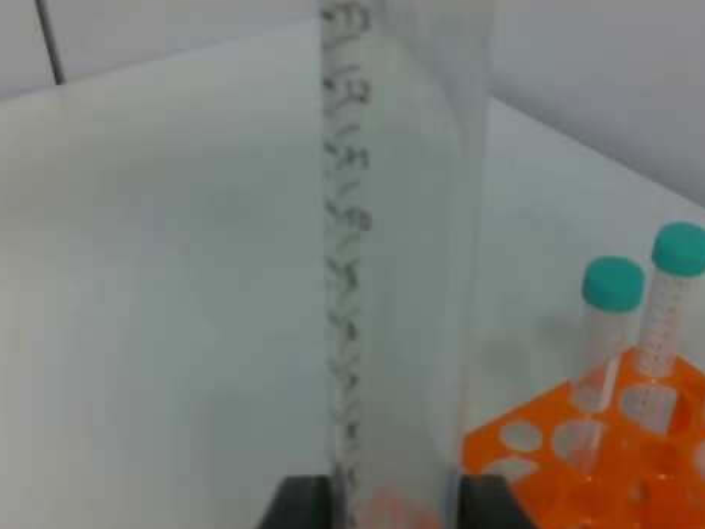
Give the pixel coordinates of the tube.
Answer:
(397, 245)

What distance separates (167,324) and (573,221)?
9.92 inches

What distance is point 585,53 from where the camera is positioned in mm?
644

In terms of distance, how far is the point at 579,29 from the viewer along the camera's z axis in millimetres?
640

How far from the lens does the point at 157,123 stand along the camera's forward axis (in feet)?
2.153

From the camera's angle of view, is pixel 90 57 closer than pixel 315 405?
No

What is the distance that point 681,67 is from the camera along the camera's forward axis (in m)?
0.584

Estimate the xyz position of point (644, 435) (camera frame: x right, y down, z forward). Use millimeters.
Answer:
(114, 67, 360)

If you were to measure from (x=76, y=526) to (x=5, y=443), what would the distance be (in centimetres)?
34.4

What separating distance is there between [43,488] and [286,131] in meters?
0.329

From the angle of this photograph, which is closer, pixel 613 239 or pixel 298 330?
pixel 298 330

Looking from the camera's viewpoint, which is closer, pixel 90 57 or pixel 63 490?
pixel 63 490

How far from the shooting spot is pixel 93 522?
0.105 m

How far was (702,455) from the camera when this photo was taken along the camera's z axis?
353mm

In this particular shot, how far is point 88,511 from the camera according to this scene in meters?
0.104

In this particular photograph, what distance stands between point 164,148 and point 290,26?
219 mm

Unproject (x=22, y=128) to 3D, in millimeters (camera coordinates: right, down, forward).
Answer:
(-226, -93, 648)

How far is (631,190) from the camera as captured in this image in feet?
1.955
